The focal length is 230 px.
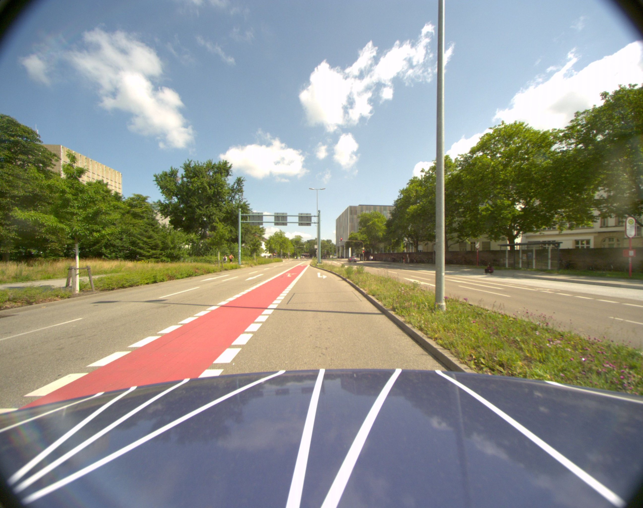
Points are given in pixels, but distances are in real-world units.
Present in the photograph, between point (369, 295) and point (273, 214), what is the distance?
82.0 feet

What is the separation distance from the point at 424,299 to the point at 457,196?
109 feet

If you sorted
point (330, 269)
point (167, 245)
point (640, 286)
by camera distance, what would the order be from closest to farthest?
point (640, 286)
point (330, 269)
point (167, 245)

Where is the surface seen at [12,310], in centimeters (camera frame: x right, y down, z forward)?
(-1011, 175, 735)

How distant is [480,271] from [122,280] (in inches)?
1092

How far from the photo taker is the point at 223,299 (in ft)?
30.6

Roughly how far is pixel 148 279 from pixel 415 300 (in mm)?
14263

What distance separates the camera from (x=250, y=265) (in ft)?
106

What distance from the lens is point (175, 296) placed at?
33.4 ft

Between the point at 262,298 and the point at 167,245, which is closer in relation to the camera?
the point at 262,298

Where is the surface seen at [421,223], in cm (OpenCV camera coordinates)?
(1488, -497, 3390)

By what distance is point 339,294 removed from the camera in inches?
380

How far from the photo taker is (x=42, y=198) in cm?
1604

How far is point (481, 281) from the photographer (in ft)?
51.3

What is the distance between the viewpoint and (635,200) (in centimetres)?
1906

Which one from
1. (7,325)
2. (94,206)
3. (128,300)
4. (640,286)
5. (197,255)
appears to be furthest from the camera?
(197,255)

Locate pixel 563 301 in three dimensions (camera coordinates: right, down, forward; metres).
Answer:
(8.91, 1.67, 8.35)

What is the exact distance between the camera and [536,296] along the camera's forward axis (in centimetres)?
939

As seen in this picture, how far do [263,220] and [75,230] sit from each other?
21.9 metres

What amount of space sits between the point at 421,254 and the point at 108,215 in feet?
148

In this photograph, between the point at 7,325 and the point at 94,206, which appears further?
the point at 94,206

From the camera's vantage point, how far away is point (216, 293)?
10.7 metres

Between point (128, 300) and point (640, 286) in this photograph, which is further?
point (640, 286)
